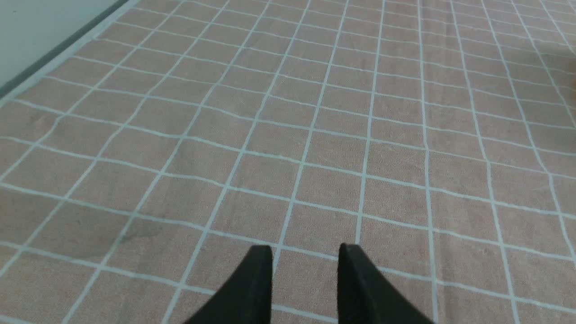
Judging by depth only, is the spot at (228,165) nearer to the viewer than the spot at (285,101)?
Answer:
yes
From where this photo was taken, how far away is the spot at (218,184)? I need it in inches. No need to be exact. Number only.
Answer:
11
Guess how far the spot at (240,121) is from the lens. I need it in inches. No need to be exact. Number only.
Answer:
13
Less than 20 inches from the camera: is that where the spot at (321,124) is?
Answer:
yes
